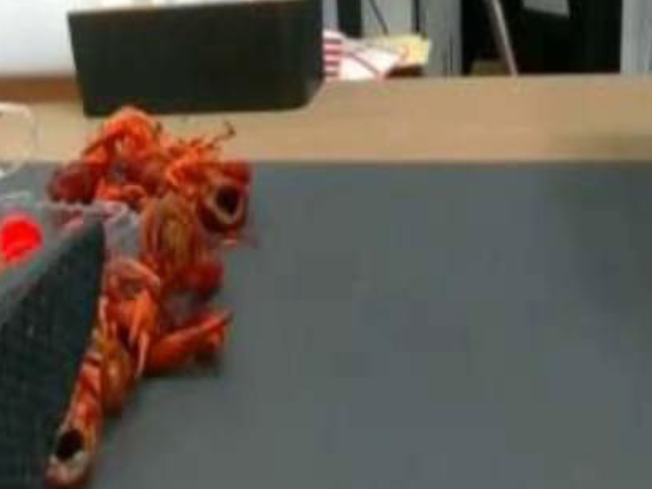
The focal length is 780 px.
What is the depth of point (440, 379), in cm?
34.5
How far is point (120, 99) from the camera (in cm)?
76.7
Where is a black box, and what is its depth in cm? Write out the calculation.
Position in the image: (221, 53)
Endpoints: (74, 61), (321, 51)
Size in the image = sqrt((321 - 74)^2 + (61 - 51)^2) = 247 px
Physical size: about 24.3 cm
Distance = focal length * physical size / size in the image = 780 * 24.3 / 247 = 76.7 cm
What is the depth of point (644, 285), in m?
0.40
